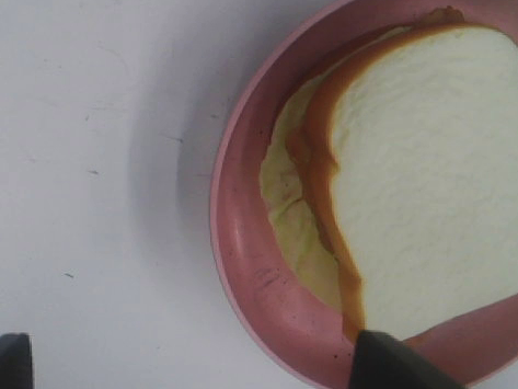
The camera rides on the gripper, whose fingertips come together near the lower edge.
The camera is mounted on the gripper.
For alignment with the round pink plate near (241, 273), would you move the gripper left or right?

right

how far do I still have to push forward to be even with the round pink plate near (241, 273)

about 15.3 cm

